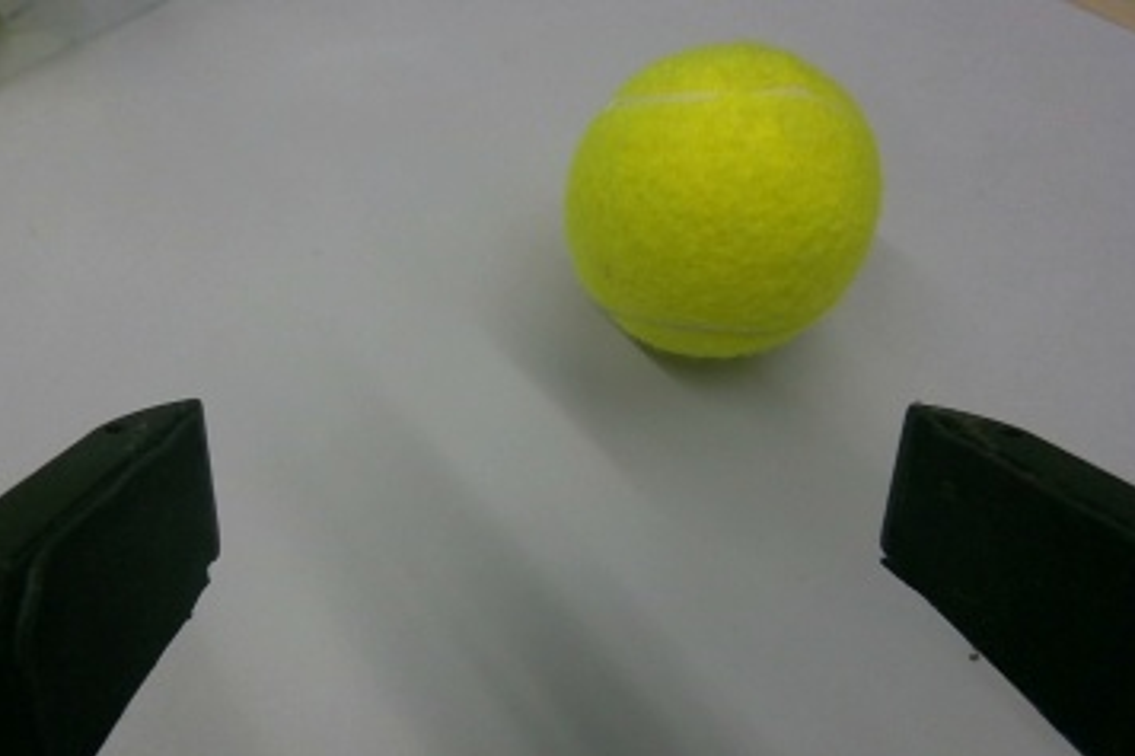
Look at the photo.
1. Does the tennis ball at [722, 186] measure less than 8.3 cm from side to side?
Yes.
